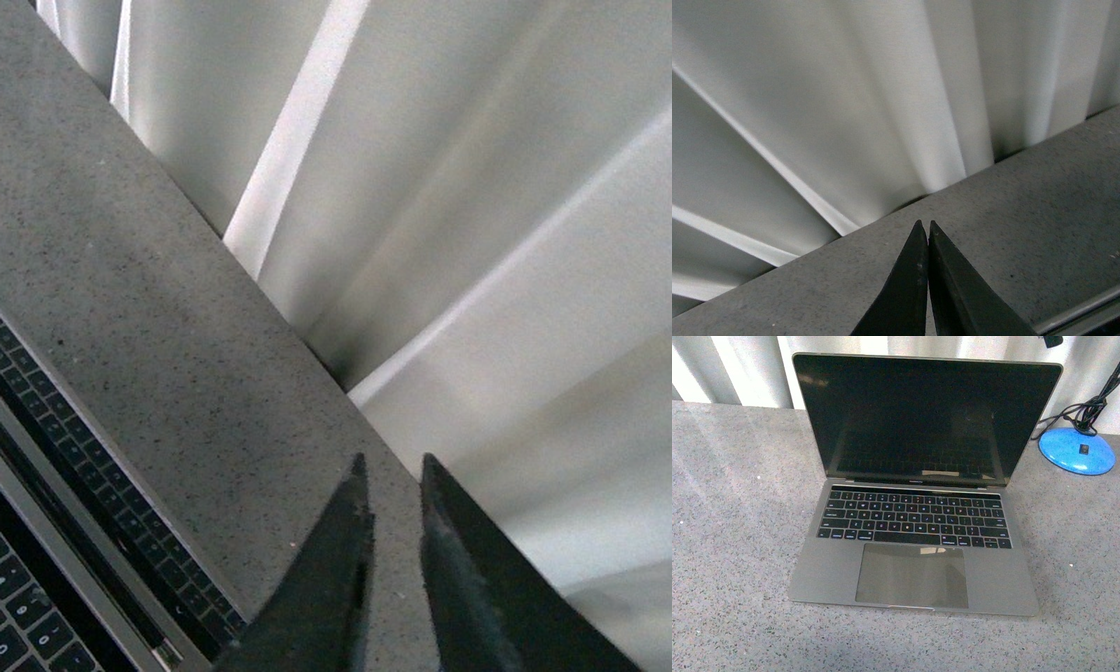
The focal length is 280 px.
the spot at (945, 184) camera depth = 44.6 cm
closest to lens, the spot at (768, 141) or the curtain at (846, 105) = The spot at (768, 141)
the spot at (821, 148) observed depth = 32.2 cm
